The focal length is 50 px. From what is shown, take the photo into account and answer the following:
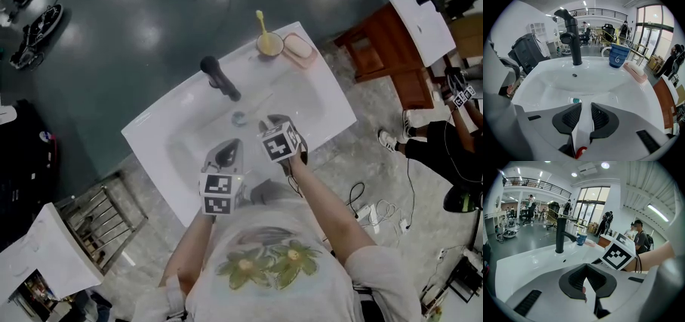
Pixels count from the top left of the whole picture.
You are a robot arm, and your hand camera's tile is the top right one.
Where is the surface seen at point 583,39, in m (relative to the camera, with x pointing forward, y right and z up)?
(2.378, -0.147, 2.456)

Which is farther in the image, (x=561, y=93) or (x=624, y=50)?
(x=561, y=93)

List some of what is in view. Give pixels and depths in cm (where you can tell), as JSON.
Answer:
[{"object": "drain", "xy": [576, 100]}, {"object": "pink soap dish", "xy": [635, 71]}, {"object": "blue cup", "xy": [619, 56], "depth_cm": 13.6}, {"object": "squeegee", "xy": [582, 125]}, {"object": "black faucet", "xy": [572, 37], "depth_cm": 11.9}, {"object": "white sink", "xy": [546, 81]}]

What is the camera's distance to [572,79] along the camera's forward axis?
0.692 feet

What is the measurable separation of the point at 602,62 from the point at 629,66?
5.03 inches

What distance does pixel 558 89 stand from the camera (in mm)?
247

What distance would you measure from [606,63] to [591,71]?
88 millimetres

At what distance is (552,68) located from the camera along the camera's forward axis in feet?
0.703

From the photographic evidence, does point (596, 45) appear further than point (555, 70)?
Yes

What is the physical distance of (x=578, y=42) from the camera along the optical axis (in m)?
0.145

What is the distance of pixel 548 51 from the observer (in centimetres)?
170.1

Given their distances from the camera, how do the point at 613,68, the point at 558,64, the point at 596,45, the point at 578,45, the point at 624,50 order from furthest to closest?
the point at 596,45 > the point at 558,64 > the point at 613,68 > the point at 578,45 > the point at 624,50

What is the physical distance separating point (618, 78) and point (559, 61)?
29.6 cm

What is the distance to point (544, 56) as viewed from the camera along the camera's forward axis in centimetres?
103.3

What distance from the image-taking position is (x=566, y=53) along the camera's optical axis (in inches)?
58.23

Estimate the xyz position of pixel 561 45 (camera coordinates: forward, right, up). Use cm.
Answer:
(264.2, -168.5, 240.0)

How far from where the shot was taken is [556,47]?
88.44 inches

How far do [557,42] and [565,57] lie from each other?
11.466ft
